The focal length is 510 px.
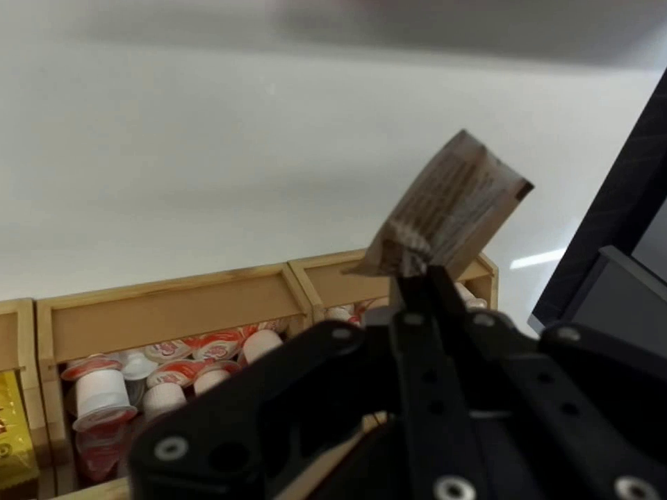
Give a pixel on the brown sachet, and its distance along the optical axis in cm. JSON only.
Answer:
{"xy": [449, 205], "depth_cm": 15.3}

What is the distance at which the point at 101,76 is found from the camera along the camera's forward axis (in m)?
0.245

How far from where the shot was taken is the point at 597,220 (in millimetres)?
2213

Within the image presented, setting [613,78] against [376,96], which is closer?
[376,96]

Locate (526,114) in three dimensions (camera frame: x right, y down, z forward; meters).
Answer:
(0.144, -0.101, 0.383)

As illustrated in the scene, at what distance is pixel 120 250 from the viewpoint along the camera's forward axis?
1.014 feet

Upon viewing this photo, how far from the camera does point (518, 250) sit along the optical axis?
0.496 m

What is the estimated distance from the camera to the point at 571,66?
0.371m

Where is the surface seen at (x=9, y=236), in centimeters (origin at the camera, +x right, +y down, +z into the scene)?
(-17.7, -0.7, 27.6)

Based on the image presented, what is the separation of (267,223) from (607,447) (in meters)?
0.285

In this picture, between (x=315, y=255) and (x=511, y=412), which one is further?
(x=315, y=255)

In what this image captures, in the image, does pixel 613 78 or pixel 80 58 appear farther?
pixel 613 78

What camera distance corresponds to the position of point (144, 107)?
0.263 meters

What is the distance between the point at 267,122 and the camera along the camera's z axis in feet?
0.978

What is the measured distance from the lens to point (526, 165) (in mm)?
421

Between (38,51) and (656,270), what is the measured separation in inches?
101.19

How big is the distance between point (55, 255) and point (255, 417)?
9.89 inches

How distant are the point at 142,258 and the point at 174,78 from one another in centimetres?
11.7
